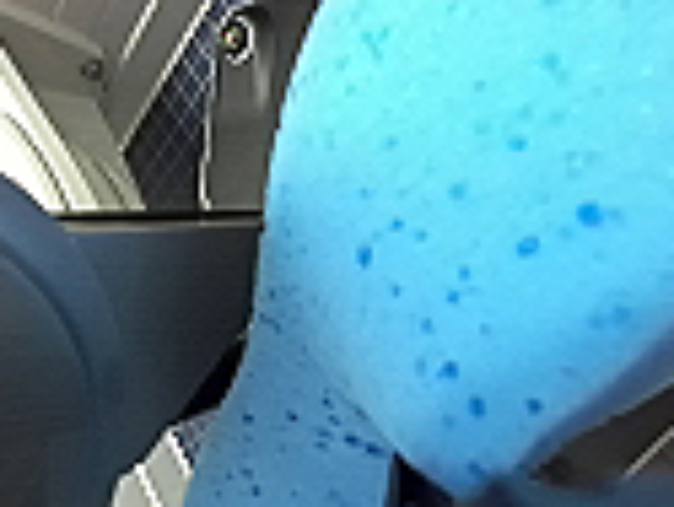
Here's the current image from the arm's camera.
Prompt: In terms of depth, which comes first from the camera: the point at (67, 105) or the point at (272, 40)? Reply in plain English.
Response: The point at (272, 40) is nearer the lens.

Prompt: From this vantage point, how far off is the point at (88, 94) (cm)? A rough figure will do. Reply in plain English.
Response: Roughly 94 cm from the viewpoint.

Prompt: Tell me how far into the scene the point at (62, 24) sits, measured from the camera. Give it in cm. A rough figure will do. Reply in plain English.
Response: Depth: 85 cm.

Prompt: Along the viewing direction, how far away is the point at (261, 78) (cm)? A rough figure will do. Reply in plain English.
Response: 57 cm from the camera.

